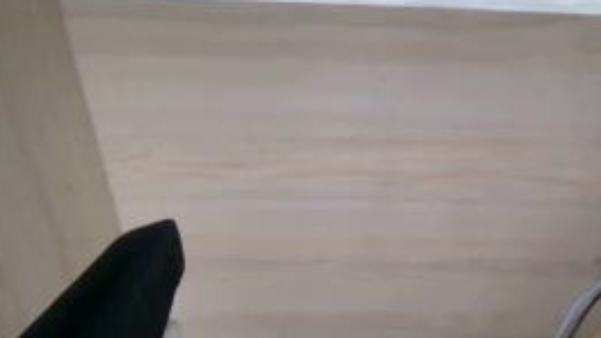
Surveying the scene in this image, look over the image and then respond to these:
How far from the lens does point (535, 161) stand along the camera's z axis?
2.918ft

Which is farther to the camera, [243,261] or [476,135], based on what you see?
[243,261]

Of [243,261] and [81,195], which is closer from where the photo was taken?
[81,195]

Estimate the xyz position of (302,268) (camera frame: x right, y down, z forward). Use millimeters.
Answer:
(6, 132, 997)

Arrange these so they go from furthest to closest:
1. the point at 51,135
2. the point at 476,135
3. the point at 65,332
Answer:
the point at 476,135, the point at 51,135, the point at 65,332

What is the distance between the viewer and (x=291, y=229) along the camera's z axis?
95.8 cm

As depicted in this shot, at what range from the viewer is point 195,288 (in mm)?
1021

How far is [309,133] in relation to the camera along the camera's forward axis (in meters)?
0.872

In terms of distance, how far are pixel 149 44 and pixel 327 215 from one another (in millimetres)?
285

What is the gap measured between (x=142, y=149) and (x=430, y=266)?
384 millimetres

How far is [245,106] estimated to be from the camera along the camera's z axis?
853 mm

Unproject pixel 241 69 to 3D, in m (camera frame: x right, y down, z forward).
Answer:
(-0.056, -0.097, 0.826)

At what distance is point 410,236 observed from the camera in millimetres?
966

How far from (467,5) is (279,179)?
686 millimetres

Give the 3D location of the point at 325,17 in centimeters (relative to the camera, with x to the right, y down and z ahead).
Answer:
(2.9, -14.6, 79.2)

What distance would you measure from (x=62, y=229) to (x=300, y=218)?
285 millimetres

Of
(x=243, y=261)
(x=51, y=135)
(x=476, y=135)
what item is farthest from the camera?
(x=243, y=261)

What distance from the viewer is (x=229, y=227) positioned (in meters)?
0.956

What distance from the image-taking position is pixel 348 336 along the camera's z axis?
42.44 inches

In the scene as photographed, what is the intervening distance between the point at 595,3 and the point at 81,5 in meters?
0.640

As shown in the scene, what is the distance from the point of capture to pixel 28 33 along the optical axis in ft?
2.345

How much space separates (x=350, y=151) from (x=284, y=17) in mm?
172
